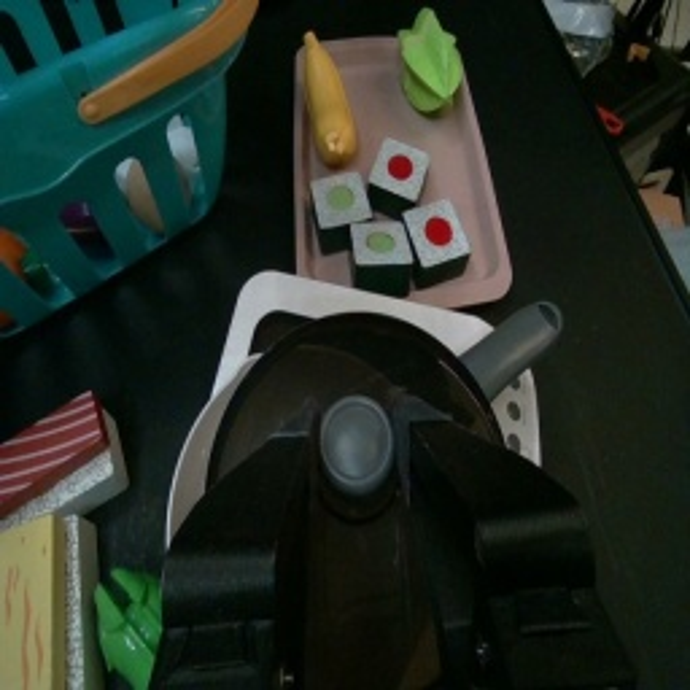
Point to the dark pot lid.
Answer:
[281, 405]

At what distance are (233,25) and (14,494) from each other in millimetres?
205

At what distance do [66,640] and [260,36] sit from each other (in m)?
0.376

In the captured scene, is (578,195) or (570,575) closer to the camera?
(570,575)

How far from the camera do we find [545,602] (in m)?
0.071

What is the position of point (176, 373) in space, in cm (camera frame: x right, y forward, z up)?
(-10.6, 26.3, -1.2)

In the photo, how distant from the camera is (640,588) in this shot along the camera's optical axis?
8.82 inches

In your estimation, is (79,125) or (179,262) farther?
(179,262)

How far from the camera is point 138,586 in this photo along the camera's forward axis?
198 millimetres

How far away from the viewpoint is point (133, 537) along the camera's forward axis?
0.741ft

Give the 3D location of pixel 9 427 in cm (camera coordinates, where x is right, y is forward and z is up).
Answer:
(-20.1, 24.9, -3.5)

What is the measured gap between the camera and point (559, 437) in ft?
0.830

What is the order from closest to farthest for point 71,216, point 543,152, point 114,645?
point 114,645 < point 71,216 < point 543,152

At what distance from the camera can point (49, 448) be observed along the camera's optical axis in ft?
0.713

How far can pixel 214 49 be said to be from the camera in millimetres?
201

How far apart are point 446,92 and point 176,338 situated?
0.247 metres

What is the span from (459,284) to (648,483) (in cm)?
14.3

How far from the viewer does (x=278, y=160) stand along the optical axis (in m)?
0.332

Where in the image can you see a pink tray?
[456, 163]
